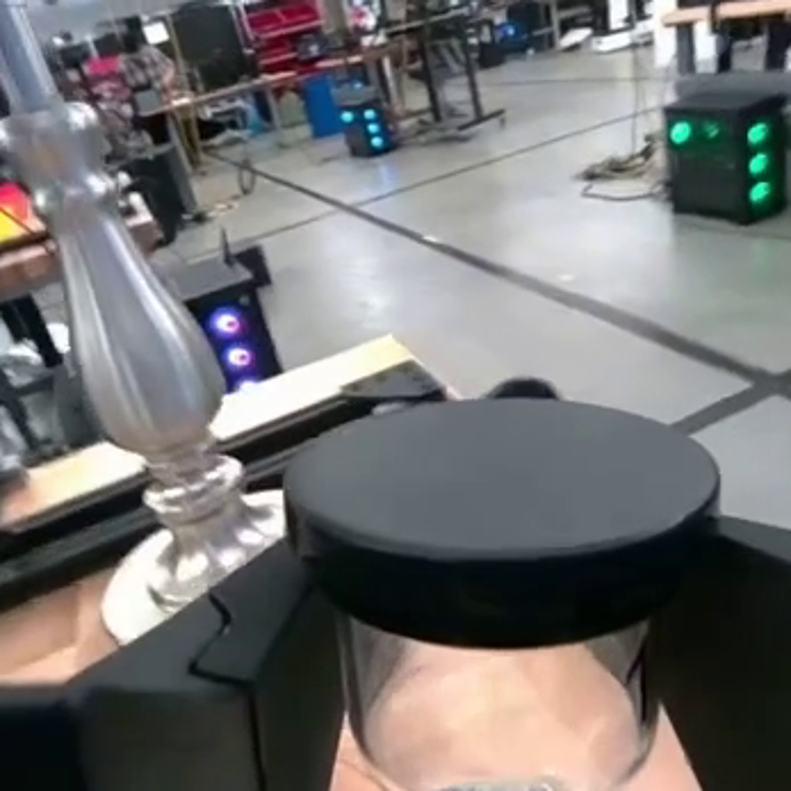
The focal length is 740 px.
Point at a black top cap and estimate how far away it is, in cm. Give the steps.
Location: (498, 520)
Opposite edges: (288, 523), (710, 523)
Span in the image = 710 - 288 = 422 px
Real span ~ 4.5 cm
Depth = focal length * real span / span in the image = 740 * 4.5 / 422 = 7.9 cm
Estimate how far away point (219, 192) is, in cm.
565.0
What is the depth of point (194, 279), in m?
2.542
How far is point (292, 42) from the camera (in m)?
5.495
